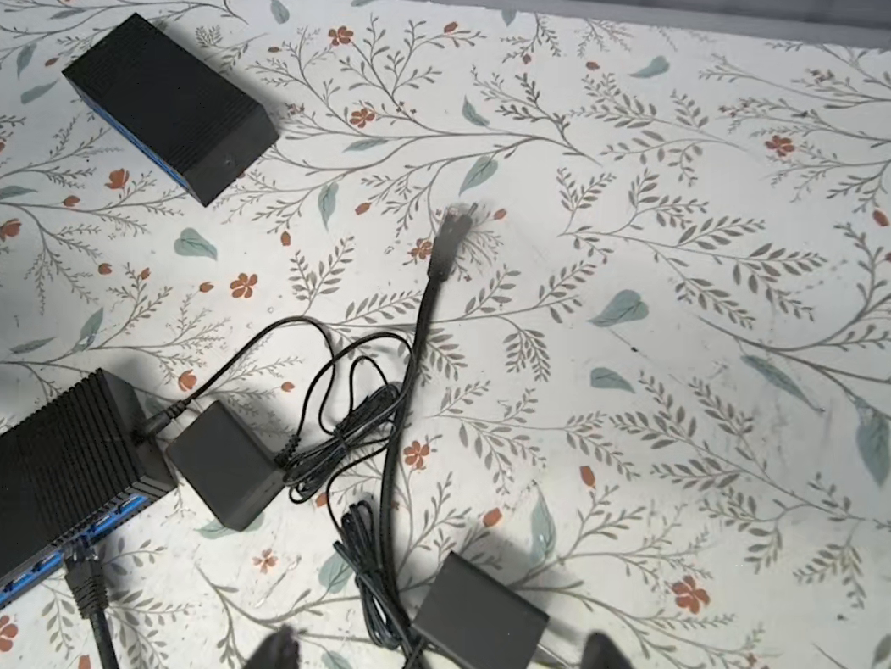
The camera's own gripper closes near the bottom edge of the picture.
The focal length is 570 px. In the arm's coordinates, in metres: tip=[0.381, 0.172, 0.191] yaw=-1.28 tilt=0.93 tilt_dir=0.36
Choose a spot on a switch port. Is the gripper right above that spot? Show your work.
Switch port: pixel (76, 543)
Going straight down, the gripper lands at: (468, 650)
Error right in the picture ≈ -0.187 m
Error up in the picture ≈ 0.044 m
Picture right, in the arm's axes = (cos(yaw), sin(yaw)) = (cos(-1.28), sin(-1.28)) = (0.287, -0.958)
Picture up, in the arm's axes = (-sin(yaw), cos(yaw)) = (0.958, 0.287)
Move = error right × picture right + error up × picture up = -0.187 × (0.287, -0.958) + 0.044 × (0.958, 0.287) = (-0.012, 0.192) m
New position = tip + move = (0.381, 0.172) + (-0.012, 0.192) = (0.369, 0.364) m
Distance to move = √((-0.012)² + 0.192²) = 0.192 m
Lined up (within 0.02 m)? 0.192 ≥ 0.02, so no
